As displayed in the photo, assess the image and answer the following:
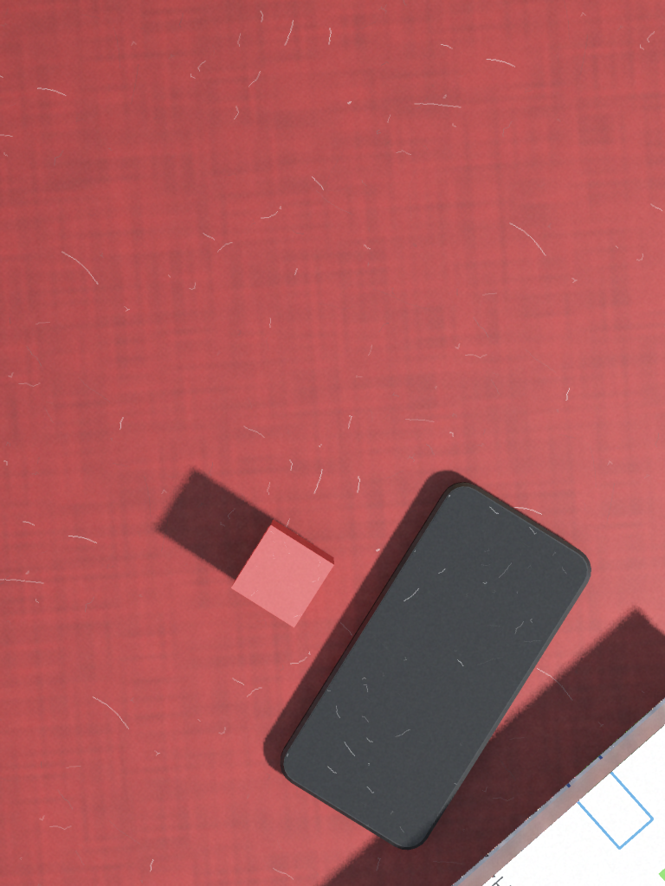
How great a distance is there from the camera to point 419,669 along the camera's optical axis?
732mm

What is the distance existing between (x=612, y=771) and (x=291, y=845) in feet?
0.447

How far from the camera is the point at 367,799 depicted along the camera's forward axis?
734 millimetres

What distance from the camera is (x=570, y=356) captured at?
2.416 ft

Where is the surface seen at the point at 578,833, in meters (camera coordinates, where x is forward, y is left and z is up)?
(0.710, -0.097, -0.154)

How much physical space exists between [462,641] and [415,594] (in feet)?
0.089

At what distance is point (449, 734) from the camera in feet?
2.405

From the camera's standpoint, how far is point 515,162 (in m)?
0.734

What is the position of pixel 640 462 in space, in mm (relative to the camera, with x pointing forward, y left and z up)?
(738, -126, -8)

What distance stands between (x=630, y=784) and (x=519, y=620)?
0.078m

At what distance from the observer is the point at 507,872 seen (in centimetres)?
71.1

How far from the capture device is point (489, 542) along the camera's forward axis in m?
0.731

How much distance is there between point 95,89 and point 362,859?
0.333 m

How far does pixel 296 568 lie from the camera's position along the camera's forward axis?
71.0cm

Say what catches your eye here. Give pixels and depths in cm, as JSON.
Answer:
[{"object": "cube", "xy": [283, 573], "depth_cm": 71.0}]
